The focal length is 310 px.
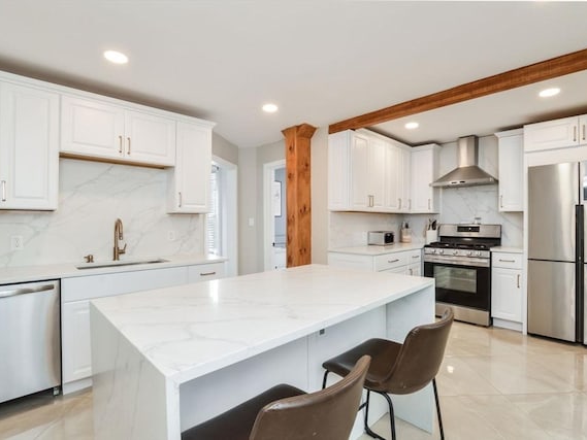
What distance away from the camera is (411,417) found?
6.19ft

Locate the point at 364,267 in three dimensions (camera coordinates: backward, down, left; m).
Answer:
(-3.39, 0.52, -0.77)

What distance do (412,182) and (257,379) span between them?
4.08m

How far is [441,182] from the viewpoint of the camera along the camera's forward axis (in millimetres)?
4233

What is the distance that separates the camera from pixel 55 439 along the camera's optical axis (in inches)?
69.9

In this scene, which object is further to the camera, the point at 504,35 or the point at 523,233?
the point at 523,233

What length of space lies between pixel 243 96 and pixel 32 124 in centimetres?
160

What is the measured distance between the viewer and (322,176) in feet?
12.3

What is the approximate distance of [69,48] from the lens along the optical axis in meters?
2.05

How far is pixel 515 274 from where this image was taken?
3.42 m

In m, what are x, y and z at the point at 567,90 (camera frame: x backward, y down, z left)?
(-2.69, -1.13, -2.38)

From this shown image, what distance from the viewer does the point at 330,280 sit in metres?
1.82

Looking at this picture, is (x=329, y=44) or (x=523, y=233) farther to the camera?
(x=523, y=233)

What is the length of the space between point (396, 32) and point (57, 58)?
227 centimetres

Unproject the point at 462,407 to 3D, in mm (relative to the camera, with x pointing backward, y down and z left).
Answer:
(-2067, 1247, -1124)

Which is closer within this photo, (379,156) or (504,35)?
(504,35)

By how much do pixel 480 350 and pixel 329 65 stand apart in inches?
114

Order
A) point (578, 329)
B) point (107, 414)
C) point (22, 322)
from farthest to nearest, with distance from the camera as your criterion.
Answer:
point (578, 329), point (22, 322), point (107, 414)

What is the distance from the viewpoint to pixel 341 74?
242 cm

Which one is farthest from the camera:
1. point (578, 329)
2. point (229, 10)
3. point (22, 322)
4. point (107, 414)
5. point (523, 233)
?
point (523, 233)

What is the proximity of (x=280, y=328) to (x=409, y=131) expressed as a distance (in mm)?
3665

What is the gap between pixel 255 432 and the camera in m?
0.69

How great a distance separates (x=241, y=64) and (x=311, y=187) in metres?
1.85
